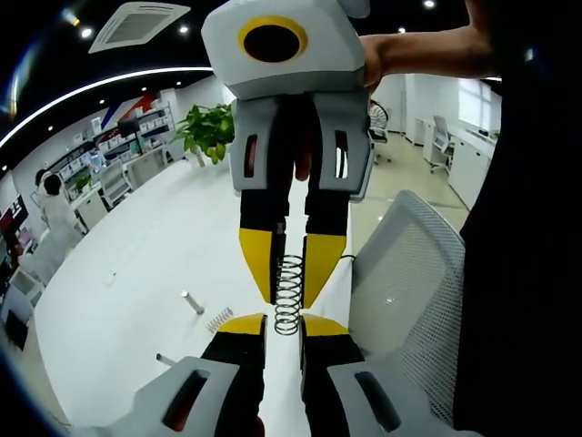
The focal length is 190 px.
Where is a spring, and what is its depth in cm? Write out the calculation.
Pixel: (287, 304)
Edges: (275, 294), (301, 296)
Apparent span = sqrt((301 - 275)^2 + (296 - 294)^2) = 26 px
Real span: about 1.5 cm
Depth = focal length * real span / apparent span = 190 * 1.5 / 26 = 11.0 cm
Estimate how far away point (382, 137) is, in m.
2.340
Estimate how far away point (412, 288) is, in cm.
20.6
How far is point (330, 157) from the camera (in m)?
0.094
